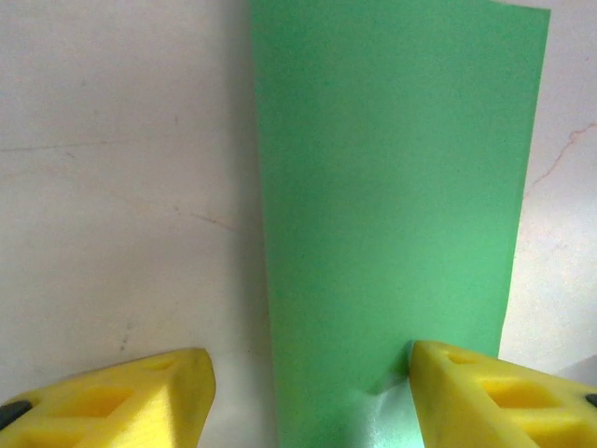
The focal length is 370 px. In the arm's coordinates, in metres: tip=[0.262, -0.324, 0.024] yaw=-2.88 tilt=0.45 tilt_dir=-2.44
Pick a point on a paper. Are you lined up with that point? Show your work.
Paper: pixel (392, 187)
Where the gripper would land: (303, 358)
Error right in the image ≈ 0.026 m
Error up in the image ≈ 0.043 m
Image right, in the arm's axes = (cos(yaw), sin(yaw)) = (cos(-2.88), sin(-2.88)) = (-0.966, -0.259)
Image up, in the arm's axes = (-sin(yaw), cos(yaw)) = (0.259, -0.966)
Move = error right · image right + error up · image up = 0.026 · (-0.966, -0.259) + 0.043 · (0.259, -0.966) = (-0.014, -0.048) m
Goal = tip + move = (0.262, -0.324) + (-0.014, -0.048) = (0.248, -0.372) m
Length of the move = √((-0.014)² + (-0.048)²) = 0.050 m
Lined up (within 0.02 m)? 0.050 ≥ 0.02, so no
